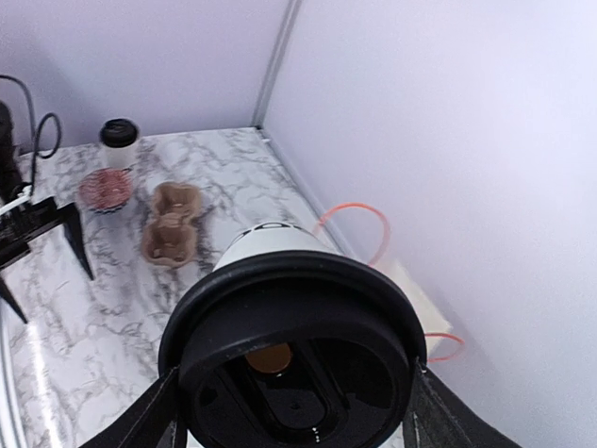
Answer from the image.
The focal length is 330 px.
[INFO] camera distance point (477, 127) minus point (389, 434) (centimetres): 37.1
[INFO] distance from camera to point (426, 243) (centimetres): 58.8
[INFO] point (550, 66) z-depth (centimetres): 33.2
[INFO] distance from camera to point (88, 192) (centimetres): 56.4
[INFO] point (426, 243) ↔ point (81, 48) distance (centimetres): 87.5
[INFO] point (362, 11) distance to camera (centimetres): 59.8
